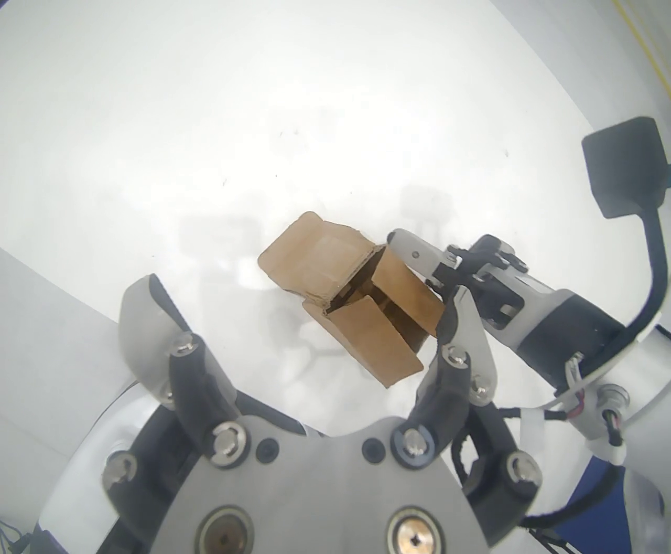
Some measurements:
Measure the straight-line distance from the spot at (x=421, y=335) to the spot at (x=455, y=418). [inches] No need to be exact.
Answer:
5 inches
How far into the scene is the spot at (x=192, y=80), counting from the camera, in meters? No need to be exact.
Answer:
0.22 meters
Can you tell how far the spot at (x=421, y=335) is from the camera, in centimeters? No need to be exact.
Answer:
19 centimeters
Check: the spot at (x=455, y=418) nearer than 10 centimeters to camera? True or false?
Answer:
True
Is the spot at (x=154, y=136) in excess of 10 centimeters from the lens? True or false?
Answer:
True
